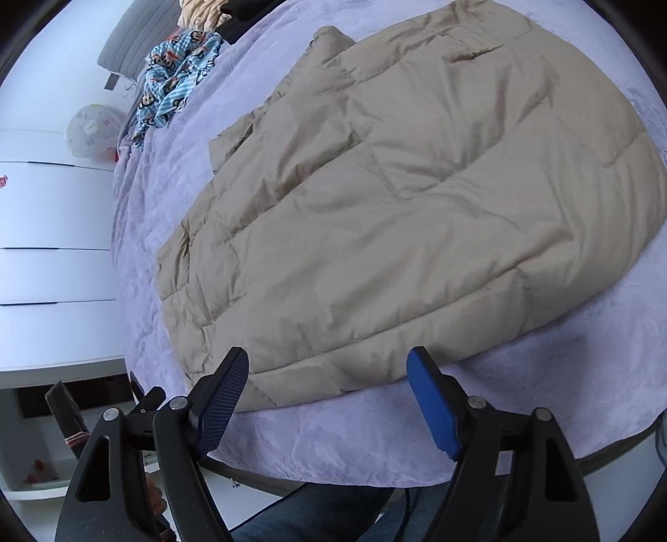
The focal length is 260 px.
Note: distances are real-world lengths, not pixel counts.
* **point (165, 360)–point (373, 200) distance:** 49.8 cm
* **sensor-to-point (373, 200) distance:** 16.7 cm
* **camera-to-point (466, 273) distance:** 12.4 cm
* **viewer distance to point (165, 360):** 44.0 cm
